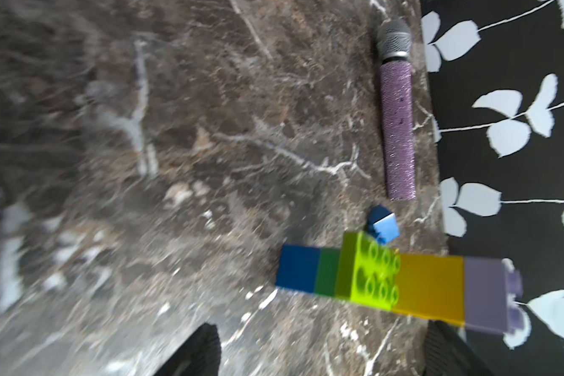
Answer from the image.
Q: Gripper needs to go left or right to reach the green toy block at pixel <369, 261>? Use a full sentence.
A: Measured against the claw, the green toy block at pixel <369, 261> lies right.
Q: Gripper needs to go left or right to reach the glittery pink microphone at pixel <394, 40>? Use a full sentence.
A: Measured against the claw, the glittery pink microphone at pixel <394, 40> lies right.
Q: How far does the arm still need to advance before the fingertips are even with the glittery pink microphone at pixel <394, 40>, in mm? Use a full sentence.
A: Counting only the direction the gripper points, the glittery pink microphone at pixel <394, 40> is ahead of the jaw tips by 367 millimeters.
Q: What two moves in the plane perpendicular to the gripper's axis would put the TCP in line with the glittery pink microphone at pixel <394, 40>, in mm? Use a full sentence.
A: The in-plane displacement from the gripper axis to the glittery pink microphone at pixel <394, 40> amounts to 106 millimeters right and 64 millimeters up.
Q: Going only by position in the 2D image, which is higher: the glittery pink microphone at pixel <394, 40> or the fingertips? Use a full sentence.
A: In the 2D image, the glittery pink microphone at pixel <394, 40> appears higher than the fingertips.
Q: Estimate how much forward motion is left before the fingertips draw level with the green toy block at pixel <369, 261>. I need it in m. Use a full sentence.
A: Along the gripper's pointing direction, the green toy block at pixel <369, 261> lies ahead of the fingertips by 0.049 meters.
